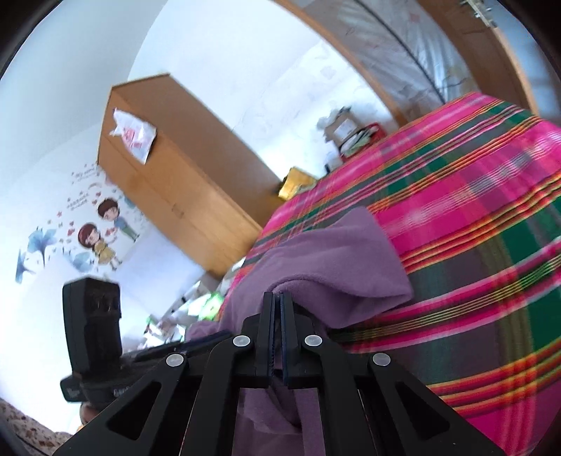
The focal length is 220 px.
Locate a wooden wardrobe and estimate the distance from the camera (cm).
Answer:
(182, 182), 120.1 cm

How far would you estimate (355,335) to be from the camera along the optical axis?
19.3 cm

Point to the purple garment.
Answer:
(333,256)

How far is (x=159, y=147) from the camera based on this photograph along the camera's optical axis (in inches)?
41.78

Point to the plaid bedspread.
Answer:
[473, 228]

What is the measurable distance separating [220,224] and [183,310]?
0.63 metres

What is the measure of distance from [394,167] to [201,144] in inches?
47.09

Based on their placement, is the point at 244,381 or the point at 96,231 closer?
the point at 244,381

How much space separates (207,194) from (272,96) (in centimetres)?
79.9

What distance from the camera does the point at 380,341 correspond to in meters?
0.17

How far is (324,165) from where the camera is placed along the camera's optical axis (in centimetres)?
145.2

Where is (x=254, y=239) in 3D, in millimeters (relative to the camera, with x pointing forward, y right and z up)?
(1341, -160, 12)

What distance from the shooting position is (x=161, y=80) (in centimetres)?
112.7

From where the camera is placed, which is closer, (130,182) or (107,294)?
(107,294)

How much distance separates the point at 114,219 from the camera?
1.38 metres

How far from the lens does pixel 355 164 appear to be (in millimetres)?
517

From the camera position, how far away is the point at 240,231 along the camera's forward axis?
4.379 feet

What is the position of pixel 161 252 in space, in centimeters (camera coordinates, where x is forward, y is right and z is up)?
(160.2, -99.1, -9.2)

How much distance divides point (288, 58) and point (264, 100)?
0.35 metres

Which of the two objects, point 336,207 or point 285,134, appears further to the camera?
point 285,134
